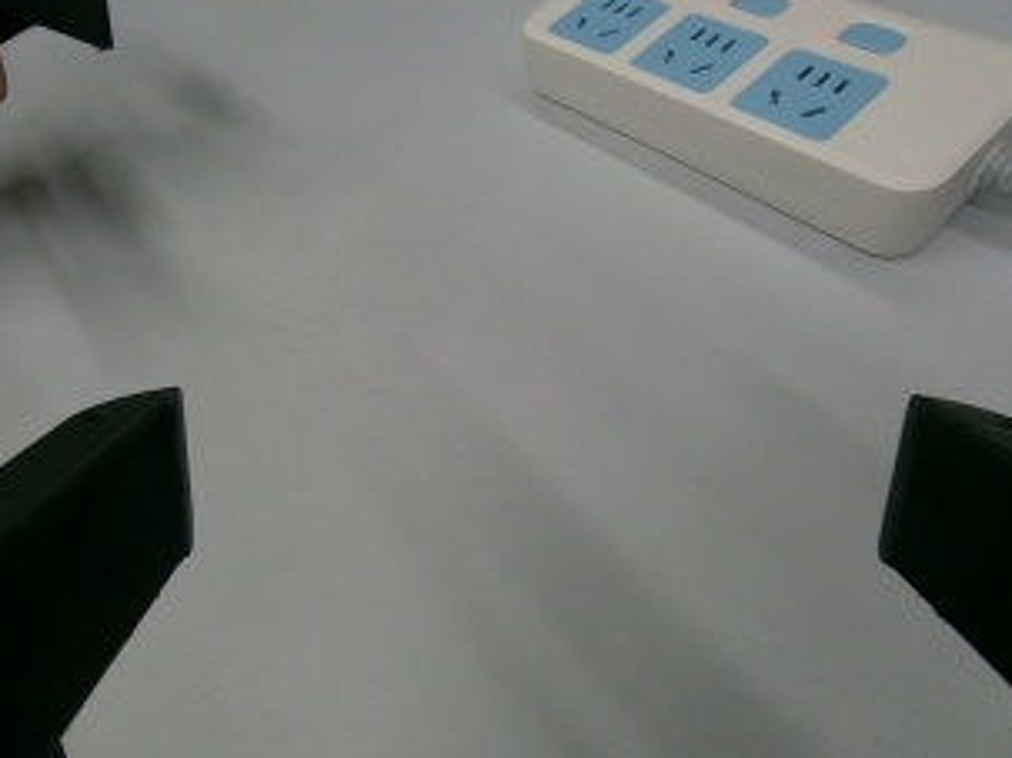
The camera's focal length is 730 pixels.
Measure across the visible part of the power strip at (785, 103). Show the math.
True size ≈ 15.9 cm
Edge pixels: (527, 30), (983, 160)
Size in pixels = √((983 - 527)² + (160 - 30)²) = 474 px
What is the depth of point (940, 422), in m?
0.083
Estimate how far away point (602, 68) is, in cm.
25.6
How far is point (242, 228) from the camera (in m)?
0.305
